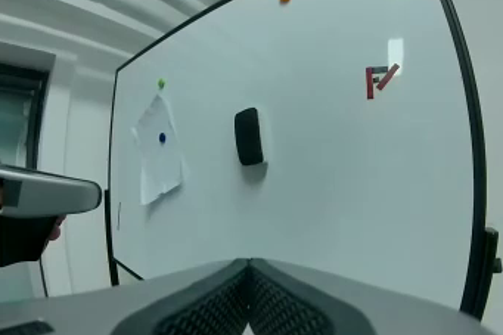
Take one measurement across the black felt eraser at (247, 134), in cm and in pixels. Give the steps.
True size ≈ 11.2 cm
Edge pixels: (244, 110), (252, 164)
Size in the image = √((252 - 244)² + (164 - 110)²) = 55 px
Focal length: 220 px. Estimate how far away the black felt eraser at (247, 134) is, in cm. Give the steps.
Distance from the camera = focal length × true size / size in the image = 220 × 11.2 / 55 = 44.8 cm
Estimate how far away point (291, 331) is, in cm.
6.5
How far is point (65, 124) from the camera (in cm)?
90.1
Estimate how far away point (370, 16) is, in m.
0.35
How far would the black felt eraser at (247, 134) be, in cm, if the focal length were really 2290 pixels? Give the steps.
Distance from the camera = focal length × true size / size in the image = 2290 × 11.2 / 55 = 466.3 cm
